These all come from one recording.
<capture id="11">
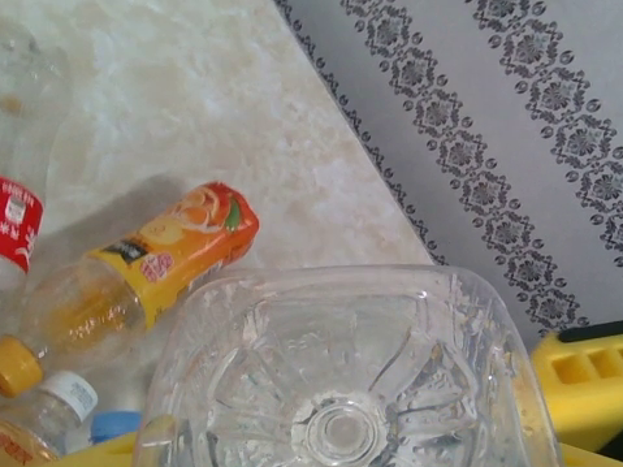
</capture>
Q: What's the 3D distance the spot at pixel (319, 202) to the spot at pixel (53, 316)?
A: roughly 30.7 cm
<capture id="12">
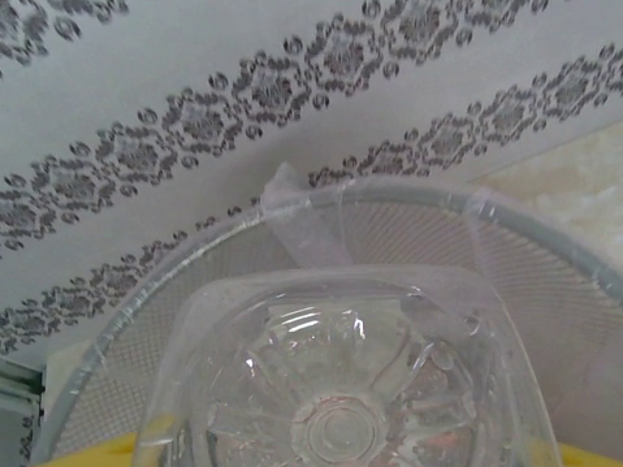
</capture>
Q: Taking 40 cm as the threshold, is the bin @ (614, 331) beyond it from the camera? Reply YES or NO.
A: NO
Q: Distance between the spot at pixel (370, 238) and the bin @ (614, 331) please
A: roughly 10.5 cm
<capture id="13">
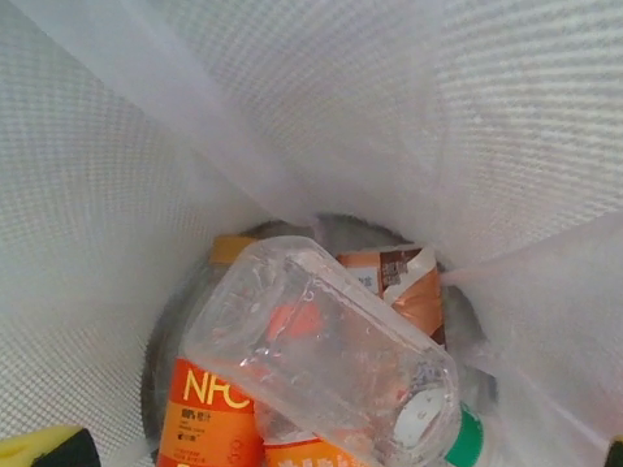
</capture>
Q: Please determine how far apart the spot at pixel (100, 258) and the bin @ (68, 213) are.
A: roughly 3.8 cm
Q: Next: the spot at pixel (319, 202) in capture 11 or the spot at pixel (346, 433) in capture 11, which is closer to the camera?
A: the spot at pixel (346, 433) in capture 11
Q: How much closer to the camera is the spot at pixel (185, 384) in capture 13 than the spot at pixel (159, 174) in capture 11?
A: 16.7 cm
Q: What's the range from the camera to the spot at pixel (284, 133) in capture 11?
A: roughly 56.0 cm
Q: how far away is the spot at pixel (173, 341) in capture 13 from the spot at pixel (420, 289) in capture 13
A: roughly 15.0 cm
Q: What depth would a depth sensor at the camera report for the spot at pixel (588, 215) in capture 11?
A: roughly 58.6 cm
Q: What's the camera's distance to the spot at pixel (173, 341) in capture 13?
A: roughly 30.8 cm
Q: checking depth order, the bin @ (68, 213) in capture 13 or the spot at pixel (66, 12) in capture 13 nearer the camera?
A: the spot at pixel (66, 12) in capture 13
